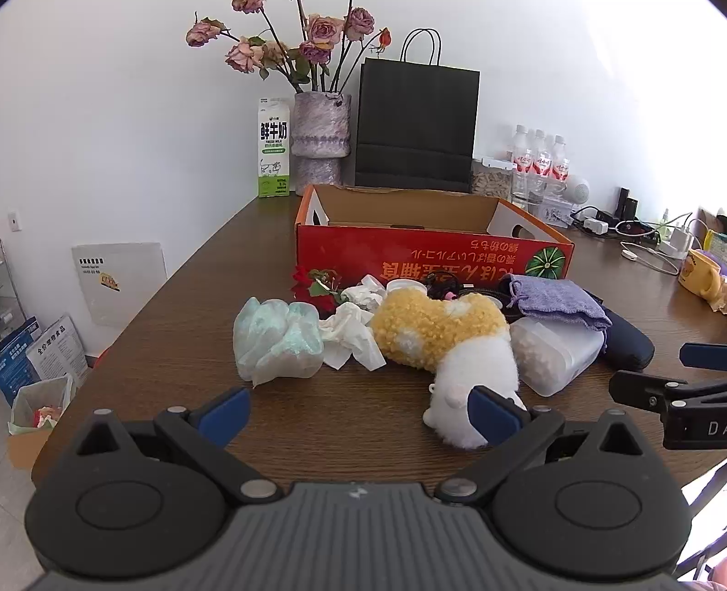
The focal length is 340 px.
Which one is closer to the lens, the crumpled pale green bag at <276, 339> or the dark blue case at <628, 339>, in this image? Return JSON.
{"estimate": "crumpled pale green bag"}
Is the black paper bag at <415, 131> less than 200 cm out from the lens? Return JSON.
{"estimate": true}
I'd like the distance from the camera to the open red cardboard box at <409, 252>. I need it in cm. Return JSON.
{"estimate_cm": 34.8}
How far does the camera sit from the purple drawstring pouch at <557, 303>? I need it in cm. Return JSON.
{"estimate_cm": 25.9}
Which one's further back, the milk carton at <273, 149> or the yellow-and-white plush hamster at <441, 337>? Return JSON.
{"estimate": "milk carton"}
